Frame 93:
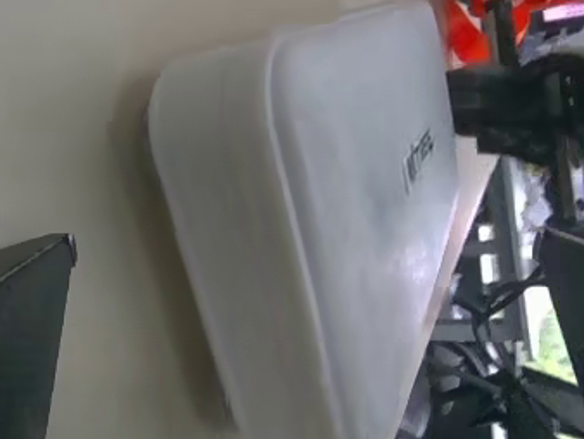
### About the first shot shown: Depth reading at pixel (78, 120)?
111 mm

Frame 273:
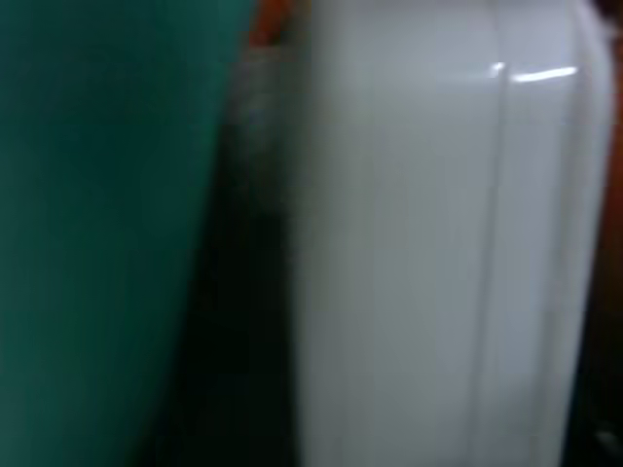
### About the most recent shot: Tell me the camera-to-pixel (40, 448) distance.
126 mm

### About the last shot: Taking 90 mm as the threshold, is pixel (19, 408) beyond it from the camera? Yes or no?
Yes

